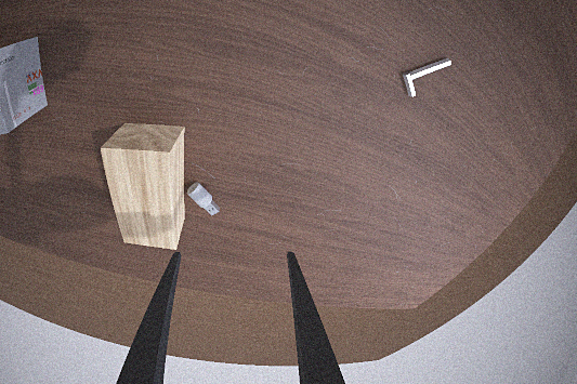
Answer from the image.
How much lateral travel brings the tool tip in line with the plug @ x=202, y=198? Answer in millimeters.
left by 27
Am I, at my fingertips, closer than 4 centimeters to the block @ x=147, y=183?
no
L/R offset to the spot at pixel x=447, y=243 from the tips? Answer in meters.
right by 0.267
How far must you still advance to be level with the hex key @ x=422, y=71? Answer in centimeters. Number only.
6.9
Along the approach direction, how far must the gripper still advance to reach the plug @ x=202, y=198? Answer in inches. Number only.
2.5
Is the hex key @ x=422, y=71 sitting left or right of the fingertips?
right
